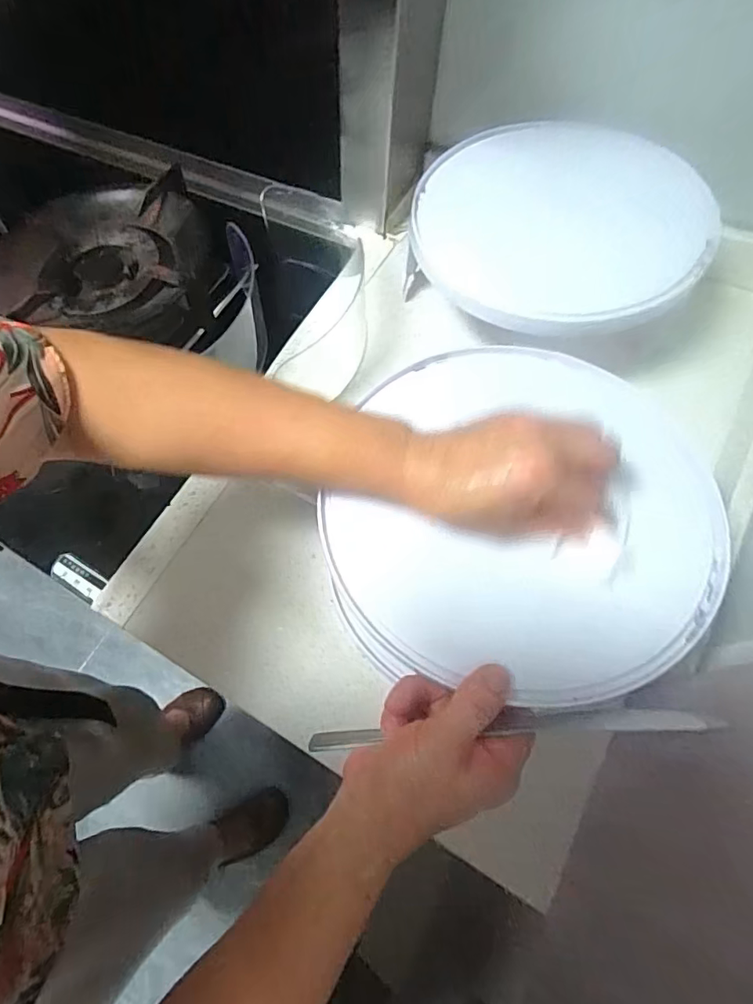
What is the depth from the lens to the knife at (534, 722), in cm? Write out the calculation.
Edges: (308, 741), (712, 717)
Physical size parallel to the image plane ≈ 22.4 cm
Size in the image = √((712 - 308)² + (741 - 717)²) = 405 px
Focal length ≈ 520 px
Depth = focal length × physical size / size in the image = 520 × 22.4 / 405 = 28.8 cm
